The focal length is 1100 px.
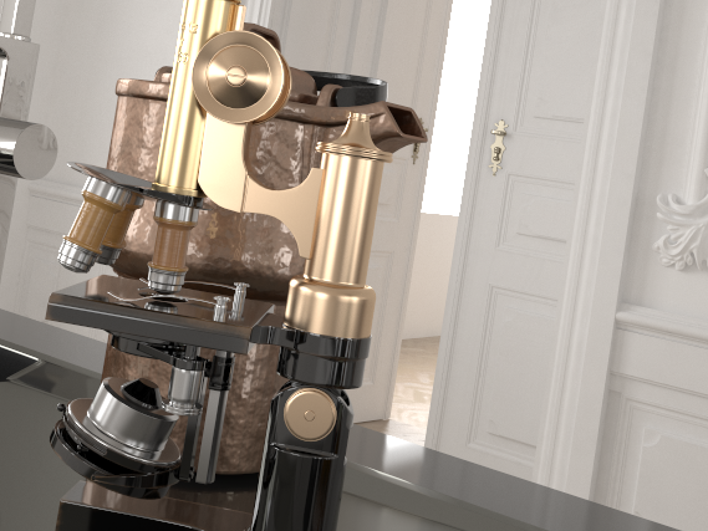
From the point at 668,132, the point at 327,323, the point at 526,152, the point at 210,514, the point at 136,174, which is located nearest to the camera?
the point at 327,323

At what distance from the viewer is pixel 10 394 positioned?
819 millimetres

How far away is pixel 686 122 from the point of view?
3.03m

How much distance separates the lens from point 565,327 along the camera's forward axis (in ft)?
10.6

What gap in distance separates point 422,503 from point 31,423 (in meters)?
0.26

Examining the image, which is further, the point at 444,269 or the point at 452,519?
the point at 444,269

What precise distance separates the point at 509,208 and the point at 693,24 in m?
1.09

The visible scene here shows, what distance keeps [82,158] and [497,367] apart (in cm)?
177

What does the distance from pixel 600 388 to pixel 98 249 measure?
9.10ft

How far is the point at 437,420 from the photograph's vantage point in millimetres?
4066

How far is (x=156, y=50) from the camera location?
4.07 meters

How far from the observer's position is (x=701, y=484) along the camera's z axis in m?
3.01

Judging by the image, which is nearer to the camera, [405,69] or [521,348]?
[521,348]

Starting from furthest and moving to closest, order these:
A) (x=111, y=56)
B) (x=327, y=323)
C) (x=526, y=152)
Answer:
(x=111, y=56)
(x=526, y=152)
(x=327, y=323)

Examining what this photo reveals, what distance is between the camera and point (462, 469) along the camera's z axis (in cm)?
80

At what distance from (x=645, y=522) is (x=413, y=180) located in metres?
4.06

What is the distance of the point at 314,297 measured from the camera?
19.0 inches

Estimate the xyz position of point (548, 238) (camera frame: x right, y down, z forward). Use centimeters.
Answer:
(66, -10, 385)

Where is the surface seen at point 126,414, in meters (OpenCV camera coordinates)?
(-0.10, 0.06, 0.49)

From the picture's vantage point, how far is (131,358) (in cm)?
69

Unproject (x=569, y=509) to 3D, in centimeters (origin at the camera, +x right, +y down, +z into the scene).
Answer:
(14, 16, 75)

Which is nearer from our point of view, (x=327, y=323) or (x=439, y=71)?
(x=327, y=323)

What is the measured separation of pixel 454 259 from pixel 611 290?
100 cm
